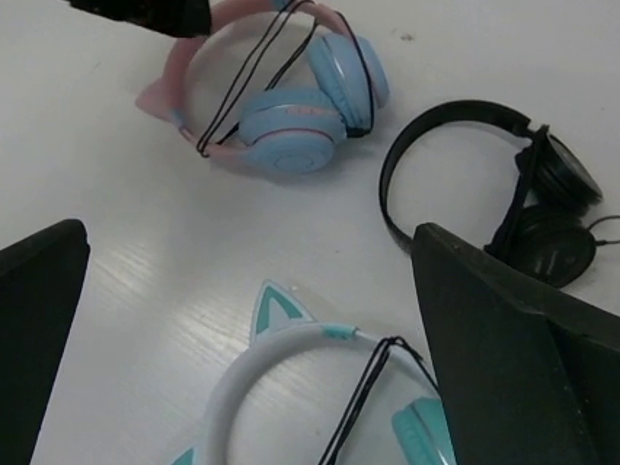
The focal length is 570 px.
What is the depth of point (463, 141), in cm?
50.6
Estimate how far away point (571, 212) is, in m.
0.42
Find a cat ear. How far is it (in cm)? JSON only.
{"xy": [277, 310], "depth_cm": 43.4}
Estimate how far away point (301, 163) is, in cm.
48.0
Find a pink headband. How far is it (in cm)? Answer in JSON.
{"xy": [163, 96], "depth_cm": 54.8}
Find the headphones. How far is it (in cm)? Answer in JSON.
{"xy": [542, 239], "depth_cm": 40.7}
